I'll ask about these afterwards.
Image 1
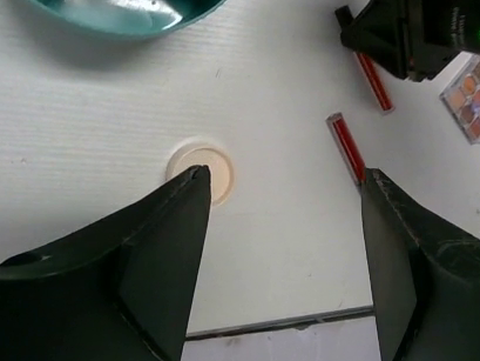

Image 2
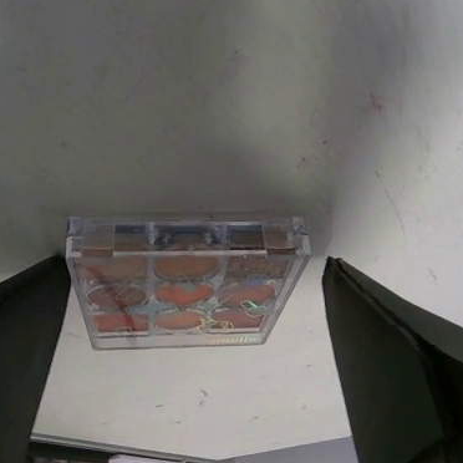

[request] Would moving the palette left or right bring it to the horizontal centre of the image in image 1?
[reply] left
